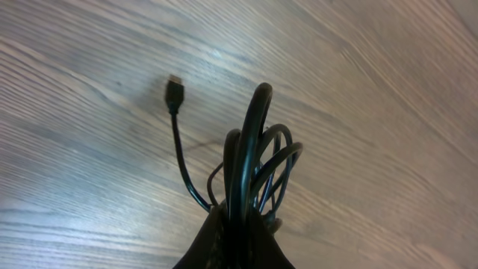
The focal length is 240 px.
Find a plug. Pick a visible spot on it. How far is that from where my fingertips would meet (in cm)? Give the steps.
Where the fingertips would meet: pixel (237, 220), depth: about 9.5 cm
Plug: pixel (175, 88), depth: about 30.2 cm
Ahead = object depth - fingertip depth = 30.2 - 9.5 = 20.7 cm
Right of the fingertips: about -7.9 cm
Down from the fingertips: about -9.1 cm
Distance = sqrt(ahead^2 + right^2 + down^2) = sqrt(20.7^2 + (-7.9)^2 + (-9.1)^2) = 24.0 cm
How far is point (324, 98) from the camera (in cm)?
36.8
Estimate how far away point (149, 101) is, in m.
0.297
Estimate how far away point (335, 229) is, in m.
0.437
